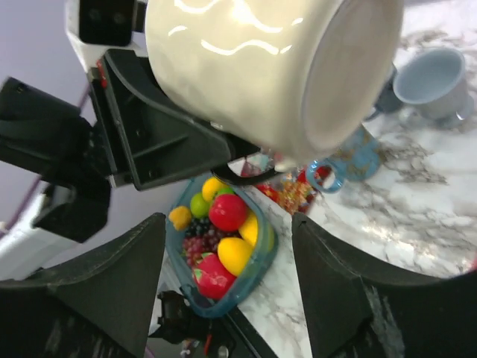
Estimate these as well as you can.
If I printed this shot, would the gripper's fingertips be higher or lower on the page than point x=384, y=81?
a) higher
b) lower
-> b) lower
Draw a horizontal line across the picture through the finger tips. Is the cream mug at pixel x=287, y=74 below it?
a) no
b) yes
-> a) no
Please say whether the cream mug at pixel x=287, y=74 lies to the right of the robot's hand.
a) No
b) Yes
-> b) Yes
